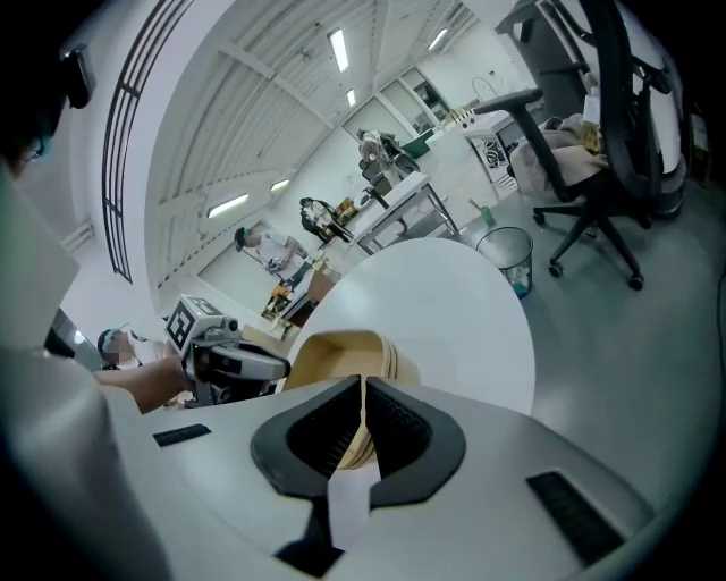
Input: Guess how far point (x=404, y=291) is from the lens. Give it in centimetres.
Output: 25 centimetres
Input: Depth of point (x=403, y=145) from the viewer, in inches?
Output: 163 inches
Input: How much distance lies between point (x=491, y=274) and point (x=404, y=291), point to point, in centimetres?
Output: 12 centimetres
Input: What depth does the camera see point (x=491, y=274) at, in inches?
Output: 6 inches
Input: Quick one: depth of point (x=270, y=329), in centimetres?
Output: 350 centimetres
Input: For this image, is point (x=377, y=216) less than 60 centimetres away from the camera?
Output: no
